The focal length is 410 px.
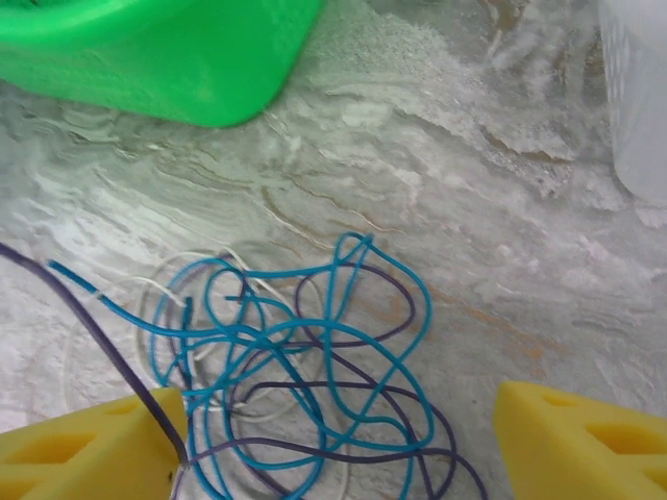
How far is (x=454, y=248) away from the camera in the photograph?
6.42 inches

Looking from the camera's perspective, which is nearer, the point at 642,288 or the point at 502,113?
the point at 642,288

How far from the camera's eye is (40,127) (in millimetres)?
258

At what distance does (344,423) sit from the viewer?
0.491 feet

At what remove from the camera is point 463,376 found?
0.146m

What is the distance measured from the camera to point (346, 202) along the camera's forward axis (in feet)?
0.600

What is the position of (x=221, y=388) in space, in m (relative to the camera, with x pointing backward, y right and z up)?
(-0.165, -0.046, -0.056)

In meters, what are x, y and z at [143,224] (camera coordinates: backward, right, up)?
(-0.208, -0.098, 0.013)

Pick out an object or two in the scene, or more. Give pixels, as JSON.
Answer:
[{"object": "taut purple strand", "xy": [95, 333]}]

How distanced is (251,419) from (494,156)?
0.483 ft

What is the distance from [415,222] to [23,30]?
147 mm

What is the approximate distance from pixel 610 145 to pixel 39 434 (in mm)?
202

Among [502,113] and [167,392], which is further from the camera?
[502,113]

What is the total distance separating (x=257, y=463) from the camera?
0.150 m

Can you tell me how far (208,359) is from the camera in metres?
0.172

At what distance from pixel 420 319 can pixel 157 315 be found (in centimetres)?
11.8

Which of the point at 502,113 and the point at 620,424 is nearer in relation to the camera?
the point at 620,424

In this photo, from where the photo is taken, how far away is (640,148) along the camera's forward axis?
0.151 meters
